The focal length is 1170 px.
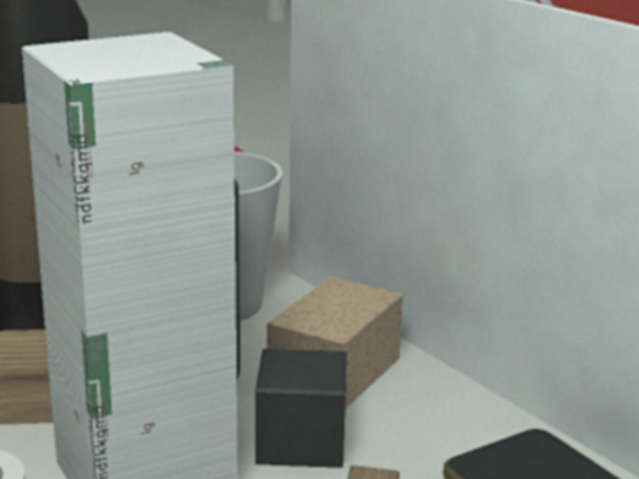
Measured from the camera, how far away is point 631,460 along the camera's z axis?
23.16 inches

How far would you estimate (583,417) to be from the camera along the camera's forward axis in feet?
1.999

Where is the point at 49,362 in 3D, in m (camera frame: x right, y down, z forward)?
(-0.130, 0.060, 0.562)

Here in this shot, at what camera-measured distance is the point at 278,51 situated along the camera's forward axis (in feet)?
4.654

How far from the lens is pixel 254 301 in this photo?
2.434ft

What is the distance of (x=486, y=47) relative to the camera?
1.998ft

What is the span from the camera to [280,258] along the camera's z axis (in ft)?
2.737

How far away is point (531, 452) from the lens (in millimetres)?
591

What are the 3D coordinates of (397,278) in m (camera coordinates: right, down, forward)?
(0.048, 0.024, 0.713)

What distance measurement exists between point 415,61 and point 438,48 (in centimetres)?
2.2

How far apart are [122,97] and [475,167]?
0.778ft

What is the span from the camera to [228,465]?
555 mm

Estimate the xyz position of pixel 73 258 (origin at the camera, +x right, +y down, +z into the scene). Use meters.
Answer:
(-0.104, 0.008, 0.491)

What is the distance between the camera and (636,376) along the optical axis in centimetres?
57.3
